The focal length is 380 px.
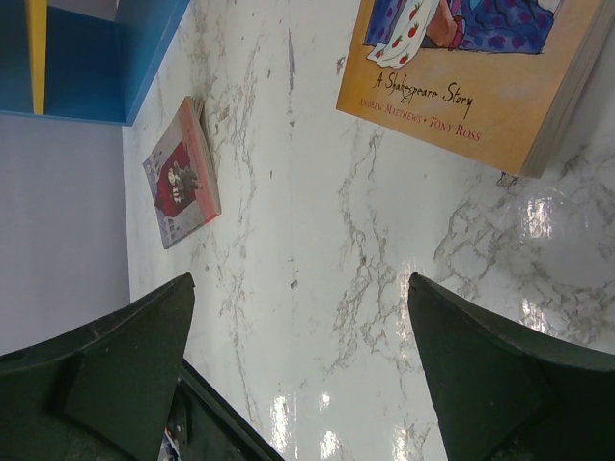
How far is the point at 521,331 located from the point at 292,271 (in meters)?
0.21

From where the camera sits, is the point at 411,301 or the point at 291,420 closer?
the point at 411,301

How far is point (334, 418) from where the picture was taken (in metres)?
0.26

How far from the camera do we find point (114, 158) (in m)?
0.77

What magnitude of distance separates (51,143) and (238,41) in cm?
56.3

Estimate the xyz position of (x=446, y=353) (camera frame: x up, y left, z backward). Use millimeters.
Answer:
(-36, -40, -109)

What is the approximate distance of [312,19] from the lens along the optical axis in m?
0.25

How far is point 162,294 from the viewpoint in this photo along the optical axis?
4.73 inches

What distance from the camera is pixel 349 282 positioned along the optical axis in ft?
0.78

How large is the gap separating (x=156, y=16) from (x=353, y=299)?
458 mm

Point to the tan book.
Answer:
[461,66]

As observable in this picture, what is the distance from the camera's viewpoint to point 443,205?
0.18 meters

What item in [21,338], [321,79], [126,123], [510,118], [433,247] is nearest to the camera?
[510,118]

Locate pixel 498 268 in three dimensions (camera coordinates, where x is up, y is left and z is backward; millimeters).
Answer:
(-16, -81, -160)

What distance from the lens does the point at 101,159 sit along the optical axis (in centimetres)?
75.4

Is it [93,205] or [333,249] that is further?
[93,205]

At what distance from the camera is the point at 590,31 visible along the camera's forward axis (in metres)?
0.11

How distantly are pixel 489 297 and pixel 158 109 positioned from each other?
1.680 feet
